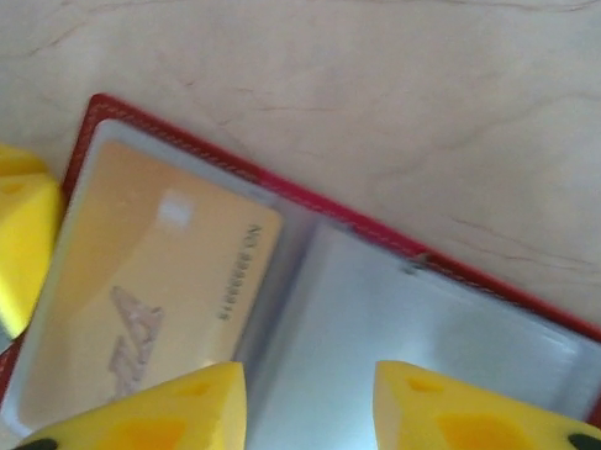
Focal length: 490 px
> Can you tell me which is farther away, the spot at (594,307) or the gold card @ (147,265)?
gold card @ (147,265)
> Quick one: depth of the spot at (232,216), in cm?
12.1
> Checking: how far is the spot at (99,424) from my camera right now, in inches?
2.7
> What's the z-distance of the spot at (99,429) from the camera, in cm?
6.8
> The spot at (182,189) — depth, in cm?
12.5
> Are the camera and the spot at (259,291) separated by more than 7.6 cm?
yes
